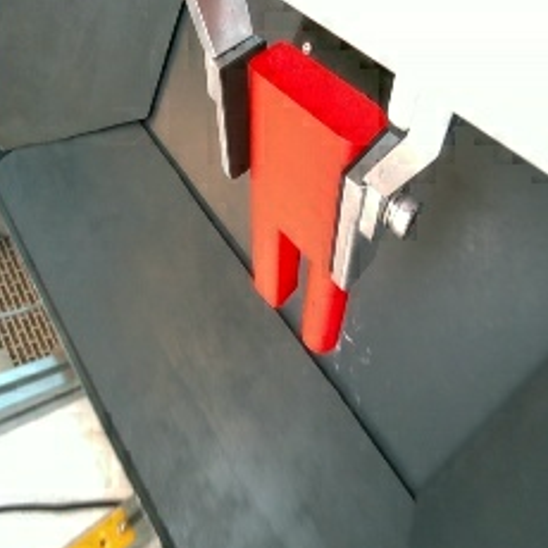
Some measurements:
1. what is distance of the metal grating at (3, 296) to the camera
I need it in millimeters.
Estimated at 1093 millimeters.
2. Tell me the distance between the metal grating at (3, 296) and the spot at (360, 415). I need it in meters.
Straight line: 1.13 meters.
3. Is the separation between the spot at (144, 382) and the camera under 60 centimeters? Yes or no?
yes
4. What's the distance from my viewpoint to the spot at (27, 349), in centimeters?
It's about 99 centimeters away.
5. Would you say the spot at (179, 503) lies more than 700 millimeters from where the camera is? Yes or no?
no
